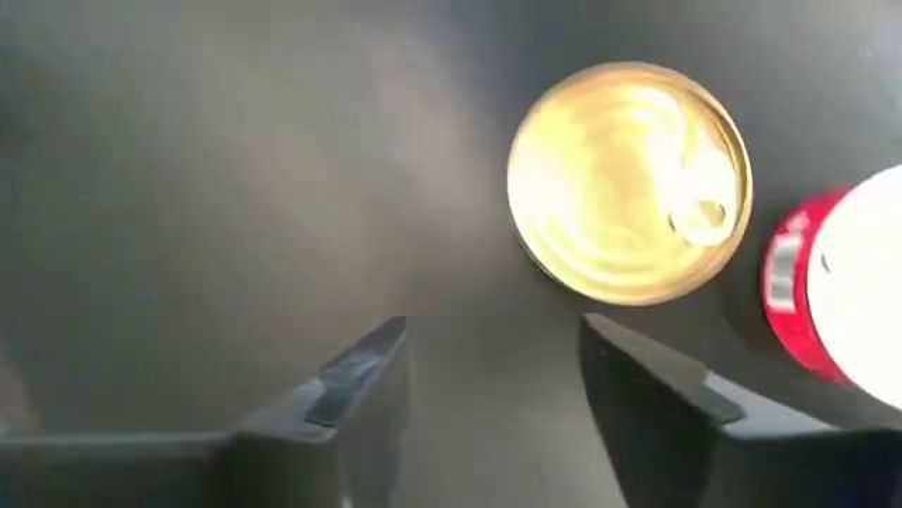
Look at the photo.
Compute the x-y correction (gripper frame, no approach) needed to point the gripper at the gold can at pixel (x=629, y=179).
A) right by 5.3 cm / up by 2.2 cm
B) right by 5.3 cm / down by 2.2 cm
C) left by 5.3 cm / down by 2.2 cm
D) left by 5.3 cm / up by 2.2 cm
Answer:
A)
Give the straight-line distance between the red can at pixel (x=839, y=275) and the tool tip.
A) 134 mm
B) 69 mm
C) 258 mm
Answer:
A)
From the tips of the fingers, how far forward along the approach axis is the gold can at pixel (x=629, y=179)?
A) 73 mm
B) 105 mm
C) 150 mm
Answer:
A)
